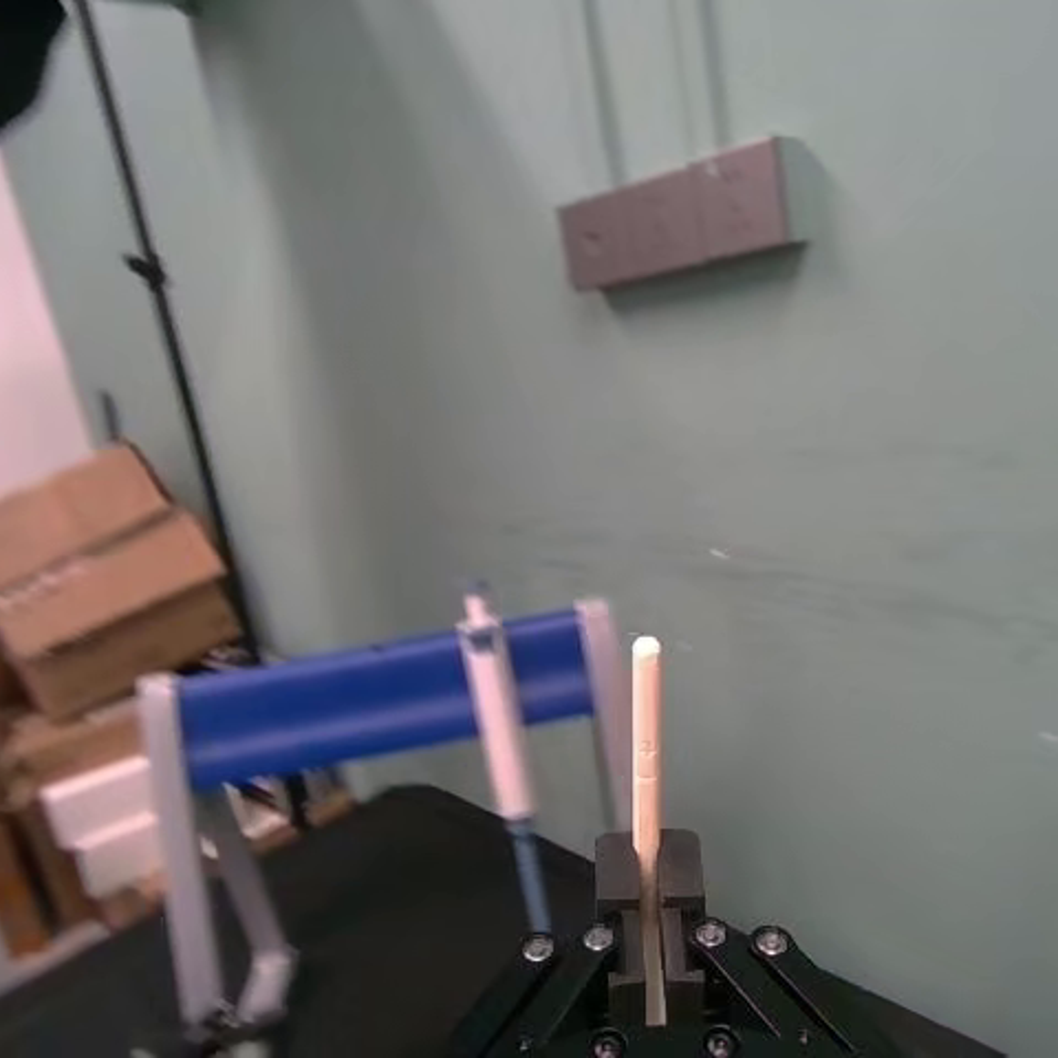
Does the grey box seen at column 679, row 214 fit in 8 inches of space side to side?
Yes.
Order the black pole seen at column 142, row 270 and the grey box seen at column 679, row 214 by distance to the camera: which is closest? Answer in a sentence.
The closer one is the grey box.
